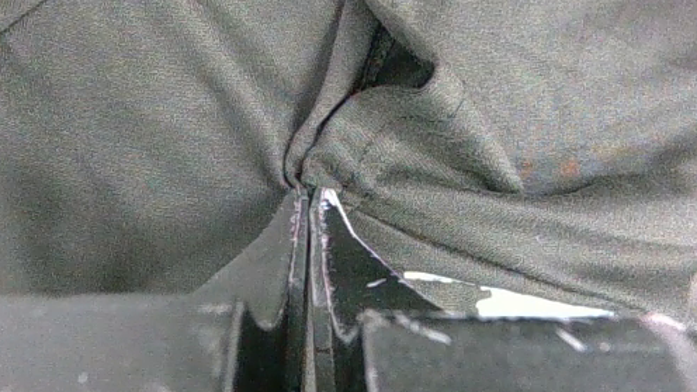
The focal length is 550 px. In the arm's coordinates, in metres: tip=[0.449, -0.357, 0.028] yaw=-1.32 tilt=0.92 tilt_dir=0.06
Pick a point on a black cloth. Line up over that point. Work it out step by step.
Black cloth: at (131, 48)
Spot straight below the gripper: (310, 203)
Error right in the picture ≈ -0.045 m
Error up in the picture ≈ 0.041 m
Picture right, in the arm's axes = (cos(yaw), sin(yaw)) = (cos(-1.32), sin(-1.32)) = (0.248, -0.969)
Picture up, in the arm's axes = (-sin(yaw), cos(yaw)) = (0.969, 0.248)
Move = error right × picture right + error up × picture up = -0.045 × (0.248, -0.969) + 0.041 × (0.969, 0.248) = (0.029, 0.054) m
Goal = tip + move = (0.449, -0.357) + (0.029, 0.054) = (0.478, -0.303) m
Length of the move = √(0.029² + 0.054²) = 0.061 m
Lined up already (within 0.02 m)? 0.061 ≥ 0.02, so no
